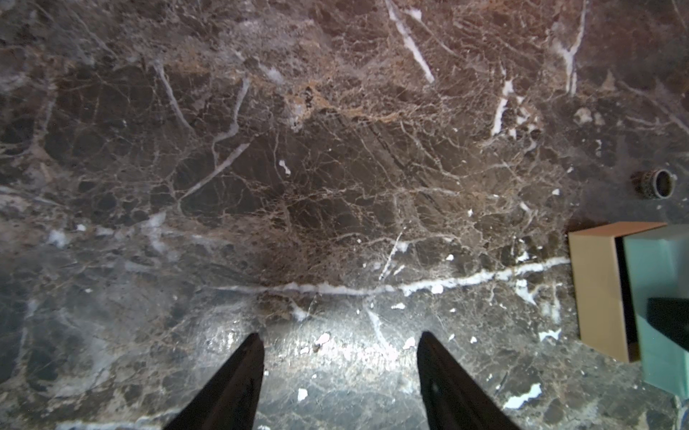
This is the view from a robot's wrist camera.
the box near <596, 247> left-right relation to gripper: Right
forward reach from the fingertips to the box near <596, 247>: 0.07m
